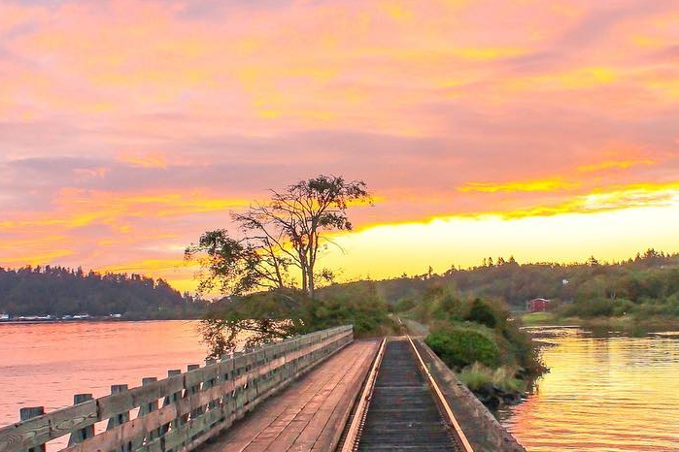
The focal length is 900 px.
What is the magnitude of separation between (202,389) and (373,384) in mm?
11975

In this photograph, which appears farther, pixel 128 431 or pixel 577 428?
pixel 577 428

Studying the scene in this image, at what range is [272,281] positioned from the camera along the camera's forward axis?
173 feet

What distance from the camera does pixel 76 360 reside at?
7706cm

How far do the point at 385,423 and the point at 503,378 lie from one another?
20.7m

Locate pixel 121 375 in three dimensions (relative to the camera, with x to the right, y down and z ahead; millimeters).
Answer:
(-13335, 9267, 55533)

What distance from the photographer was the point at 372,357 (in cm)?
3526

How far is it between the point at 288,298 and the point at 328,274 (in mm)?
3731

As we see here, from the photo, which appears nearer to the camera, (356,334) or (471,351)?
(471,351)

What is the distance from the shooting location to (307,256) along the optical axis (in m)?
55.7

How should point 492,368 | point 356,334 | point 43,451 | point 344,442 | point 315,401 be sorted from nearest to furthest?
1. point 43,451
2. point 344,442
3. point 315,401
4. point 492,368
5. point 356,334

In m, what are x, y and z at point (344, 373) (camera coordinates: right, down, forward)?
(0.15, 4.40, 26.58)

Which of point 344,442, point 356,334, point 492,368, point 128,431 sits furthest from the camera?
point 356,334

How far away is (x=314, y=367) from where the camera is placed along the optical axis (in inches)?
1160

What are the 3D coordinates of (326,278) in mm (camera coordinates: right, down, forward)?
(-754, 3279, 55014)

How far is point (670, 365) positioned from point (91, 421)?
43.2m

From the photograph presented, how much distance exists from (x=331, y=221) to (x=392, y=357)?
64.5 ft

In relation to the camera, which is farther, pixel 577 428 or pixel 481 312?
pixel 481 312

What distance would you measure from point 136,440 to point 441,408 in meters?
9.79

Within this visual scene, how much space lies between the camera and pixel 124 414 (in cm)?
959

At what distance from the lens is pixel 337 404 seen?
18542 mm

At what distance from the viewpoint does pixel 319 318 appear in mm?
54284

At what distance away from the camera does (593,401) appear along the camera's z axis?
3212 cm
